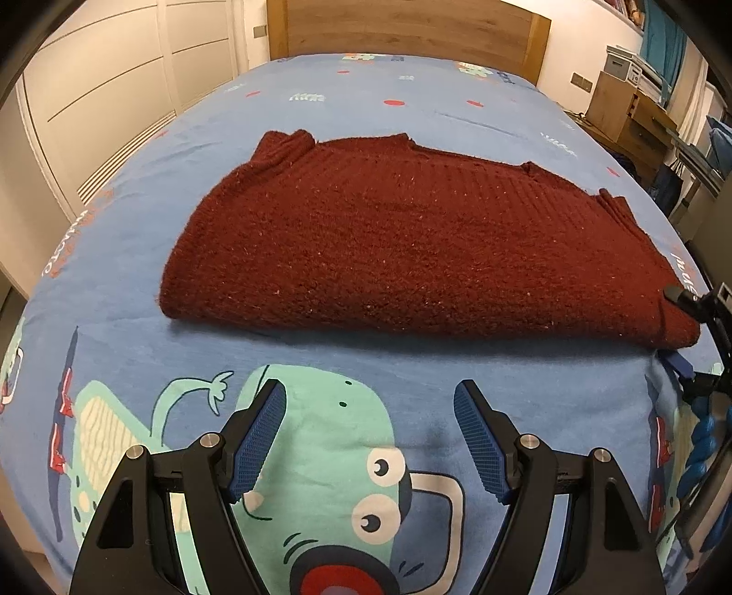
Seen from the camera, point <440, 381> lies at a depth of 15.3cm.
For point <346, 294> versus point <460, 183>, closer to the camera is point <346, 294>.
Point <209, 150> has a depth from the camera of 33.0cm.
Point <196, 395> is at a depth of 14.4cm.
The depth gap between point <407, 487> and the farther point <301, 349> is 3.7cm.
